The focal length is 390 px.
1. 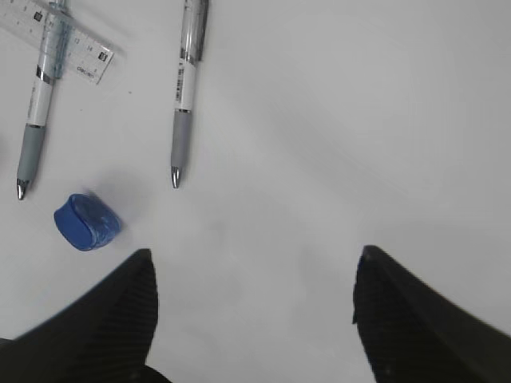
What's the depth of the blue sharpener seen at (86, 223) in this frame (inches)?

10.1

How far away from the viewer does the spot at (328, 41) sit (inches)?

10.5

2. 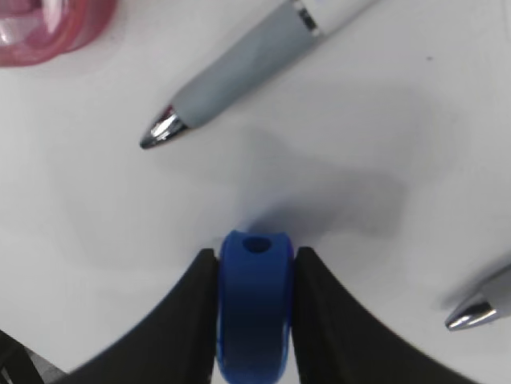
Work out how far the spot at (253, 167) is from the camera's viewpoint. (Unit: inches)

4.6

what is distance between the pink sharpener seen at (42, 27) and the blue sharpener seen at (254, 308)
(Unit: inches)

3.2

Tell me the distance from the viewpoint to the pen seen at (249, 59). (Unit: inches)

3.7

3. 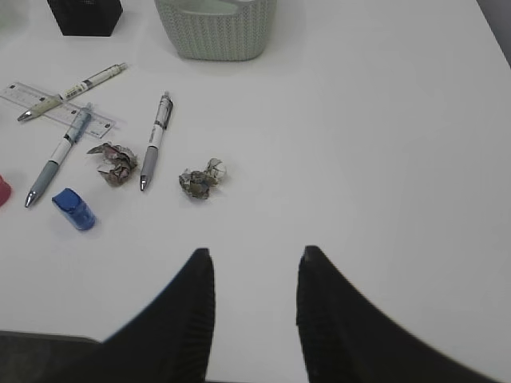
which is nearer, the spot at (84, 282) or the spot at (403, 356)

spot at (403, 356)

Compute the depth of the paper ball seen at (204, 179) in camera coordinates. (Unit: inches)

15.4

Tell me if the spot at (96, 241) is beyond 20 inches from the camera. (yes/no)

no

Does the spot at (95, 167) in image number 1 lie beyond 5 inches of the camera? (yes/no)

yes

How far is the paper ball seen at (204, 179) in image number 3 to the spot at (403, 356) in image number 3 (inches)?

13.2

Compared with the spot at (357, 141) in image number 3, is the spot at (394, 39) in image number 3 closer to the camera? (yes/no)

no

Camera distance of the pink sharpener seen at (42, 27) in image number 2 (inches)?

3.5

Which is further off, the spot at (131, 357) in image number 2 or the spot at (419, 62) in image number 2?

spot at (419, 62) in image number 2

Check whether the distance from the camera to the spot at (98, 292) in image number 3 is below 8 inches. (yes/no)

no

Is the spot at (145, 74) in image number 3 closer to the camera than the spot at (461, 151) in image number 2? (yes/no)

no

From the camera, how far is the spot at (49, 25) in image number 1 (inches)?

10.4

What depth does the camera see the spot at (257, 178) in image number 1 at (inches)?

11.1

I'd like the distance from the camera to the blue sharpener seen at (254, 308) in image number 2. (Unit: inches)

3.9

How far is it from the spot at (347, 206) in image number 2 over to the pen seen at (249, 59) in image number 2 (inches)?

2.1

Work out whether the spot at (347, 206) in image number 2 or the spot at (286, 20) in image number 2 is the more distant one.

spot at (347, 206) in image number 2

